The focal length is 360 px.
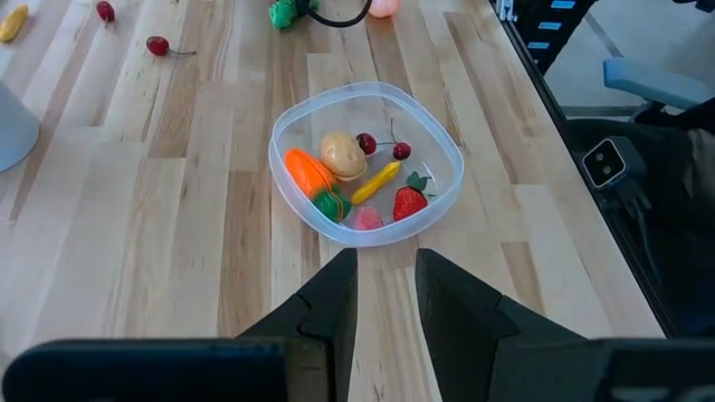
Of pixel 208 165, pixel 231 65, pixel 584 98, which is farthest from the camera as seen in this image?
pixel 584 98

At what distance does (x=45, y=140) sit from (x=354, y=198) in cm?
32.4

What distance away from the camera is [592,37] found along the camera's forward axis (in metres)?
2.35

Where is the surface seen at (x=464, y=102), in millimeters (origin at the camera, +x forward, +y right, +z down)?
(484, 139, -138)

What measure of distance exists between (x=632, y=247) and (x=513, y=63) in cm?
31.5

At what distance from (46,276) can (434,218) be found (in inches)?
13.50

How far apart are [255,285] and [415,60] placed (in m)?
0.38

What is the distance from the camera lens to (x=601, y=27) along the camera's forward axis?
2447mm

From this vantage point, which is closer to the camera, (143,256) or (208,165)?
(143,256)

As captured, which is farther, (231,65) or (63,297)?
(231,65)

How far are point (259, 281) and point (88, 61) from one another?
14.19 inches

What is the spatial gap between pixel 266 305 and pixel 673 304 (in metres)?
0.40

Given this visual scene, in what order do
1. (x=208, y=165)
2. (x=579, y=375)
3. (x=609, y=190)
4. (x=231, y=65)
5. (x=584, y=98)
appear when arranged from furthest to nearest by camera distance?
(x=584, y=98), (x=231, y=65), (x=609, y=190), (x=208, y=165), (x=579, y=375)

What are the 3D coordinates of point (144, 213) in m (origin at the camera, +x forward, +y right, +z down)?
(0.339, -0.204, 0.008)

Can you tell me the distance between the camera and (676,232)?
45.0cm

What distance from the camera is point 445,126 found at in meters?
0.45

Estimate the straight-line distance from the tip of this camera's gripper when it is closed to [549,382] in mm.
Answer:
66

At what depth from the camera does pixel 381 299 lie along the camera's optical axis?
325 millimetres

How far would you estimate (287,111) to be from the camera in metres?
0.43

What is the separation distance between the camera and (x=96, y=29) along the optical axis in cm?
46.7

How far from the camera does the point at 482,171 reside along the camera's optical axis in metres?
0.42

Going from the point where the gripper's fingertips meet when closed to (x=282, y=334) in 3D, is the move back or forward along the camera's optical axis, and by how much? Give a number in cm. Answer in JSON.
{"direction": "back", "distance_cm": 5.1}

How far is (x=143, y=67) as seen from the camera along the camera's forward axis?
0.44m

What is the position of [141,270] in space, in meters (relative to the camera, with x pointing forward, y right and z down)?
(0.311, -0.190, 0.057)

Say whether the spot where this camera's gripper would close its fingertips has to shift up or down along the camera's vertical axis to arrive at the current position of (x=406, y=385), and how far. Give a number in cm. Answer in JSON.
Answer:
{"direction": "down", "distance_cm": 12.7}

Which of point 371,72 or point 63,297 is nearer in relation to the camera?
point 63,297

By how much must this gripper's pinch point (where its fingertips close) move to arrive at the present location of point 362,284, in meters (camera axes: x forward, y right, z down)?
(0.222, -0.008, 0.053)
